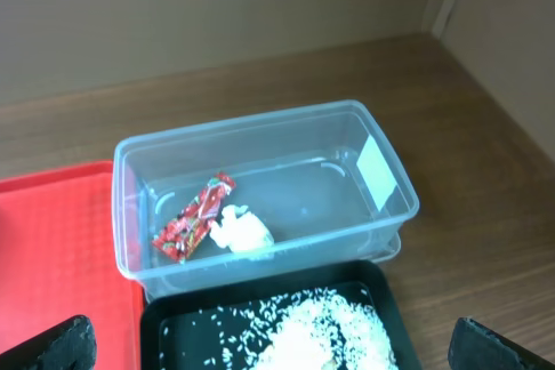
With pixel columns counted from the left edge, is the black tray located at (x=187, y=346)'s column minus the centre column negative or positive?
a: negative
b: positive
a
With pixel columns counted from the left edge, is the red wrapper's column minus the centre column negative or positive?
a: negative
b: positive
a
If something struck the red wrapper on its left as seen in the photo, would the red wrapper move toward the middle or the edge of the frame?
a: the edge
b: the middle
b
